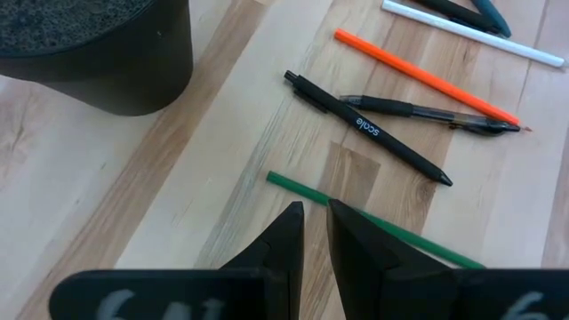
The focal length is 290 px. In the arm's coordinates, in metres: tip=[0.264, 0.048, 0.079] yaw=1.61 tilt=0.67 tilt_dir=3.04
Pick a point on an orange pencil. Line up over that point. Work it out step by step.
Orange pencil: pixel (412, 70)
Going straight down, the gripper lands at: (288, 231)
Gap right in the picture ≈ 0.099 m
Gap up in the picture ≈ 0.124 m
Picture right, in the arm's axes = (cos(yaw), sin(yaw)) = (cos(1.61), sin(1.61)) = (-0.039, 0.999)
Picture up, in the arm's axes = (-sin(yaw), cos(yaw)) = (-0.999, -0.039)
Move = gap right × picture right + gap up × picture up = 0.099 × (-0.039, 0.999) + 0.124 × (-0.999, -0.039) = (-0.128, 0.094) m
Target = tip + move = (0.264, 0.048) + (-0.128, 0.094) = (0.136, 0.142) m
Length of the move = √((-0.128)² + 0.094²) = 0.159 m
Lined up before moving (within 0.02 m)? 0.159 ≥ 0.02, so no
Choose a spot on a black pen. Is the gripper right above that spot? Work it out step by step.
Black pen: pixel (307, 90)
Going straight down, the gripper lands at: (288, 231)
Gap right in the picture ≈ 0.013 m
Gap up in the picture ≈ 0.102 m
Picture right, in the arm's axes = (cos(yaw), sin(yaw)) = (cos(1.61), sin(1.61)) = (-0.039, 0.999)
Picture up, in the arm's axes = (-sin(yaw), cos(yaw)) = (-0.999, -0.039)
Move = gap right × picture right + gap up × picture up = 0.013 × (-0.039, 0.999) + 0.102 × (-0.999, -0.039) = (-0.102, 0.009) m
Target = tip + move = (0.264, 0.048) + (-0.102, 0.009) = (0.162, 0.057) m
Length of the move = √((-0.102)² + 0.009²) = 0.102 m
Lined up (within 0.02 m)? 0.102 ≥ 0.02, so no
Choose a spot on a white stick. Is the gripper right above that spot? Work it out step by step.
White stick: pixel (540, 56)
Going straight down, the gripper lands at: (288, 231)
Gap right in the picture ≈ 0.216 m
Gap up in the picture ≈ 0.145 m
Picture right, in the arm's axes = (cos(yaw), sin(yaw)) = (cos(1.61), sin(1.61)) = (-0.039, 0.999)
Picture up, in the arm's axes = (-sin(yaw), cos(yaw)) = (-0.999, -0.039)
Move = gap right × picture right + gap up × picture up = 0.216 × (-0.039, 0.999) + 0.145 × (-0.999, -0.039) = (-0.153, 0.210) m
Target = tip + move = (0.264, 0.048) + (-0.153, 0.210) = (0.111, 0.258) m
Length of the move = √((-0.153)² + 0.210²) = 0.260 m
Lined up (within 0.02 m)? 0.260 ≥ 0.02, so no
